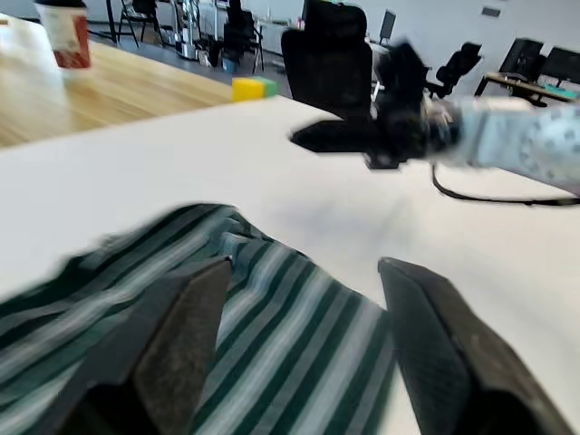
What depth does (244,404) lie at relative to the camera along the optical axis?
14.7 cm

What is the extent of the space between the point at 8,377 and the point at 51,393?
0.084ft

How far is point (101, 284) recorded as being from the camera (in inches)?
7.39

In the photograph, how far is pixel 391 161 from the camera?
280mm

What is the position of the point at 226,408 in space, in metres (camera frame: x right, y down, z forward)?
(-0.037, 0.090, 0.144)

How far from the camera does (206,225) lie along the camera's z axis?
0.822 ft

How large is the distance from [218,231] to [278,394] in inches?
5.70

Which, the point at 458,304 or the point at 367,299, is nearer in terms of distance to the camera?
the point at 458,304

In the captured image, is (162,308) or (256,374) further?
(256,374)

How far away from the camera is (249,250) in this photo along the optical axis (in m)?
0.236

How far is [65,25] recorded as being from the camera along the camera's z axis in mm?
485

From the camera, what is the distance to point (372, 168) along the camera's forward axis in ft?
0.950

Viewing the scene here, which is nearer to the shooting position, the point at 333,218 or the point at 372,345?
the point at 372,345

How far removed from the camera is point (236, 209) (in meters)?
0.277

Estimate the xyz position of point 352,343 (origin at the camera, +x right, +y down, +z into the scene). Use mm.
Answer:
(38, 74, 188)

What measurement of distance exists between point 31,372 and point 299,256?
182mm

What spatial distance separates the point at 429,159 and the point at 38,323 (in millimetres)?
336
